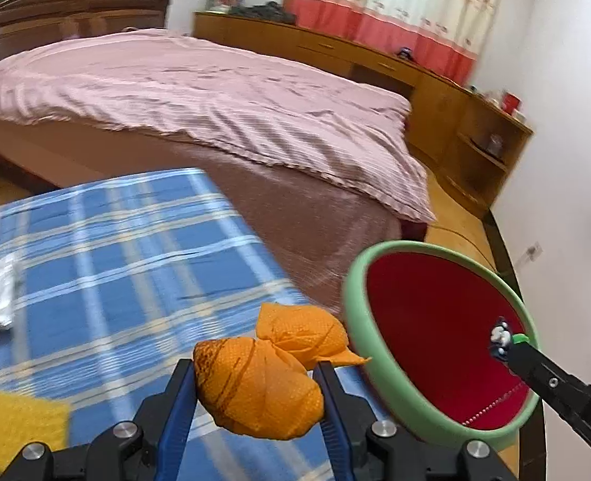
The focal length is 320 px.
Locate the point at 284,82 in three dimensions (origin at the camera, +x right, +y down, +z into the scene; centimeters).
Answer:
(-3.1, -67.9, 127.7)

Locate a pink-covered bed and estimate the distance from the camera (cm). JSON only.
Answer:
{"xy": [200, 100], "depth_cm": 81.6}

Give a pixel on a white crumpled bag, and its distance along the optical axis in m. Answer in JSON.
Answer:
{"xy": [0, 295], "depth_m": 0.168}

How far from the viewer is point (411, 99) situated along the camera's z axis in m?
2.564

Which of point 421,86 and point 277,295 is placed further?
point 421,86

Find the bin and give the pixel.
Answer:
(373, 359)

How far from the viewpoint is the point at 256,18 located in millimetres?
2592

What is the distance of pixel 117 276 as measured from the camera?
0.246 m

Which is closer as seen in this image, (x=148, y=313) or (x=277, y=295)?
(x=148, y=313)

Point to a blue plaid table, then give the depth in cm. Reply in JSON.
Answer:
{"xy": [94, 264], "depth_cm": 24.9}

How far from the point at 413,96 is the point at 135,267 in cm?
288.9

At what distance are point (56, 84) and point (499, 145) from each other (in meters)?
2.672

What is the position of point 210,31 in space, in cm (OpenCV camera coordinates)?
(-78.8, -219.6, 275.8)

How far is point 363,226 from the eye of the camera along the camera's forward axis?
0.721m

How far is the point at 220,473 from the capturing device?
0.151 meters

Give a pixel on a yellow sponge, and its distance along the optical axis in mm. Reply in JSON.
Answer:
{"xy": [16, 422], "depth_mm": 115}

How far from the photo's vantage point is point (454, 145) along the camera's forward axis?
230.1cm

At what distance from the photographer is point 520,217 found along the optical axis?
161.3cm

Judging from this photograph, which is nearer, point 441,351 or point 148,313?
point 148,313

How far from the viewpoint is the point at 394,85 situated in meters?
2.602

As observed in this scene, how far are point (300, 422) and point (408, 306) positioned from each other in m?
0.356

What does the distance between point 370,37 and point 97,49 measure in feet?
7.824

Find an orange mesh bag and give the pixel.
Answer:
[263, 390]
